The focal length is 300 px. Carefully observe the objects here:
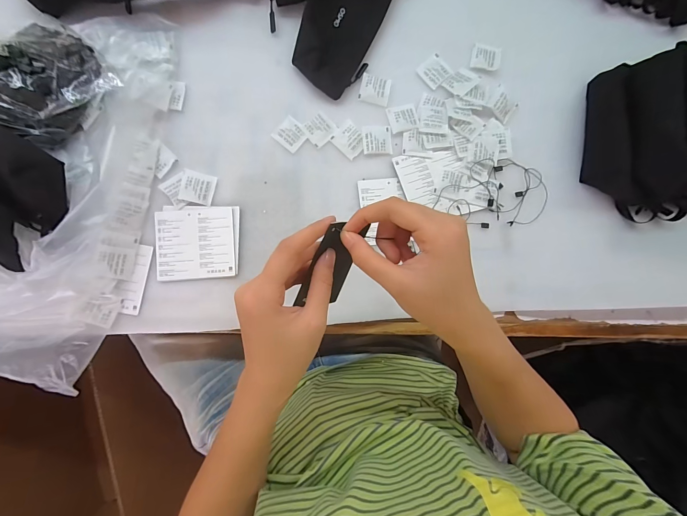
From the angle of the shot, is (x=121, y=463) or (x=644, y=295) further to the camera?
(x=121, y=463)

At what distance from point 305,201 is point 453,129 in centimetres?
23.1

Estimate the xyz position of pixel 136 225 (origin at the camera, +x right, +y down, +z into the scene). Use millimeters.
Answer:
(-268, -42, 388)

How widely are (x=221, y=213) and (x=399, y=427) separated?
1.084 ft

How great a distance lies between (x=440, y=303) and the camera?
209 millimetres

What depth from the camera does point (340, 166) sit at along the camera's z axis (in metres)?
0.413

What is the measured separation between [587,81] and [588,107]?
41 millimetres

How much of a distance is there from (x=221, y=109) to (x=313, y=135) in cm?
13.1

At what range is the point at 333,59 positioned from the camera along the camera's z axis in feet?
1.352

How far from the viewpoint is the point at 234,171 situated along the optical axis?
404 millimetres

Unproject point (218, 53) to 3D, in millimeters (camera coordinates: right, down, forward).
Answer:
(-173, -283, 416)

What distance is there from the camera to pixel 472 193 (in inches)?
16.43

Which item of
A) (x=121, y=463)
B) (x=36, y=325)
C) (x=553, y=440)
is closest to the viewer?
(x=553, y=440)

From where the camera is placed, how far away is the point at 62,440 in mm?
808

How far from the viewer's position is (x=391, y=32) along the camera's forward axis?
0.425 m

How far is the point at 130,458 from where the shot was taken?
55.0cm

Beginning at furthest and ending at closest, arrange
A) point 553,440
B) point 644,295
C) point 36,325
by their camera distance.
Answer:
point 644,295
point 36,325
point 553,440

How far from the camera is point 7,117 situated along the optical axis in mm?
346

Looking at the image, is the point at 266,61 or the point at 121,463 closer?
the point at 266,61

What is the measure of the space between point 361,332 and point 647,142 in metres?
0.432

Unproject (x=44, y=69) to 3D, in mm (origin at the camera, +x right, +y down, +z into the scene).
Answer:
(-347, -218, 348)

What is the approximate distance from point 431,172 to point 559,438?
32.6 centimetres
